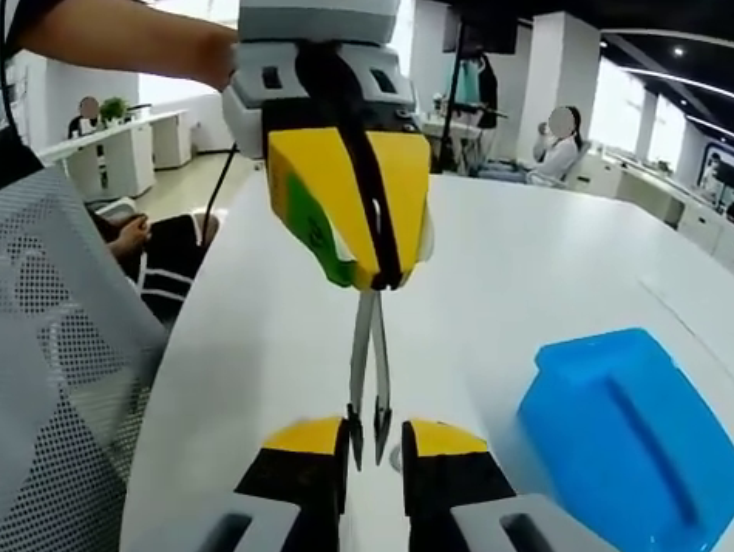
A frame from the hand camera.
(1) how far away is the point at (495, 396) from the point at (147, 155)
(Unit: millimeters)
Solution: 3573 mm
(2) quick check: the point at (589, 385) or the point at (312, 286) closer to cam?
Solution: the point at (589, 385)
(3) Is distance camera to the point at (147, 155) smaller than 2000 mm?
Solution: nope
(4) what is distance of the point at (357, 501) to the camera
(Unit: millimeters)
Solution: 138 mm
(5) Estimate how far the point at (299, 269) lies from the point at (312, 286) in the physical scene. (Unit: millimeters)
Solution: 35 mm
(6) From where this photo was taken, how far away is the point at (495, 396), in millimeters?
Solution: 202 mm
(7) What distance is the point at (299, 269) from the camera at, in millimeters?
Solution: 323 mm
